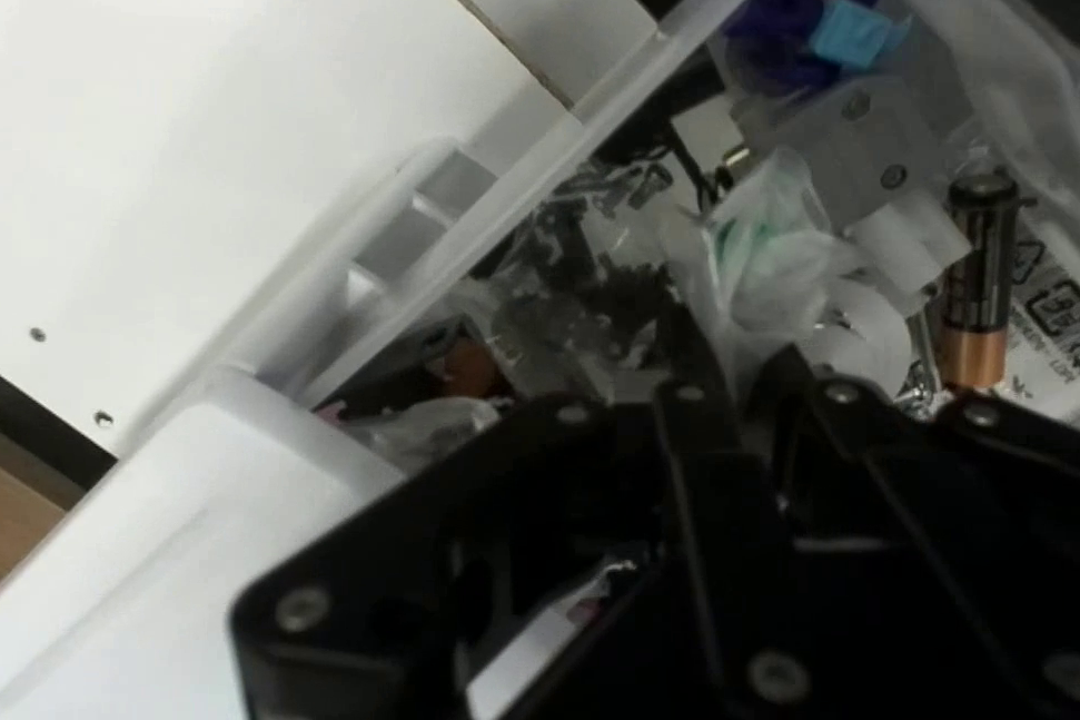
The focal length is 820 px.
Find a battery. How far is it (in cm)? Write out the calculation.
Pixel: (977, 280)
Edge pixels: (945, 279), (1011, 284)
Apparent span = √((1011 − 945)² + (284 − 279)²) = 66 px
True span ≈ 1.4 cm
Distance from the camera = focal length × true span ÷ apparent span = 820 × 1.4 ÷ 66 = 17.4 cm
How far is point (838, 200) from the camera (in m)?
0.171
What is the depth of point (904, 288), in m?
0.172
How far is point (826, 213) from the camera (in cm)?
16.9
